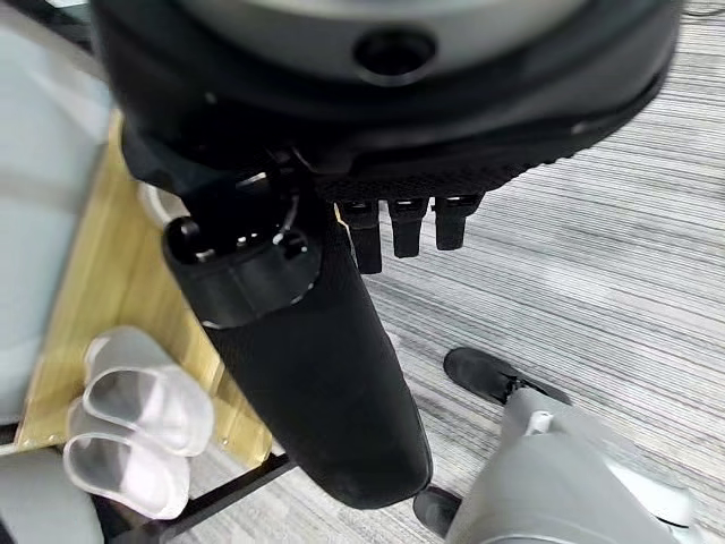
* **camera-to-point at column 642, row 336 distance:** 500 millimeters
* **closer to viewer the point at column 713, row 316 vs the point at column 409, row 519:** The point at column 713, row 316
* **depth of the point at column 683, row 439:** 473 millimeters
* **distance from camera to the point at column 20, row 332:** 450 millimeters
